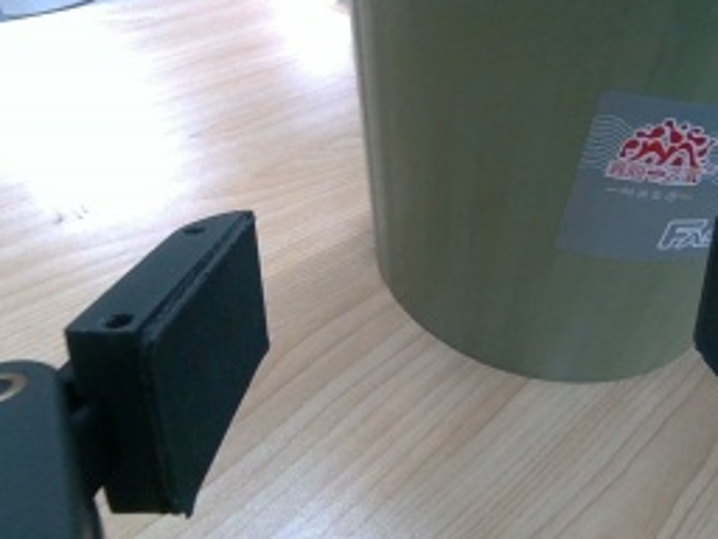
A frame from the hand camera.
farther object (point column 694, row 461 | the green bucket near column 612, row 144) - point column 694, row 461
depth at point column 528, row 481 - 7.8 inches
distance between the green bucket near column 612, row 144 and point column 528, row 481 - 4.6 inches
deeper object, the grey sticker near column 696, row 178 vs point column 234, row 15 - point column 234, row 15
